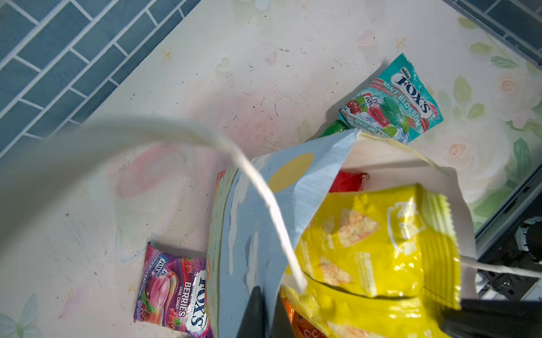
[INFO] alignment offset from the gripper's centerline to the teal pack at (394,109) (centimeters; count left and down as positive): -23.3, -4.9
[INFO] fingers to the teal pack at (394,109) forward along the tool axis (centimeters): 28.8
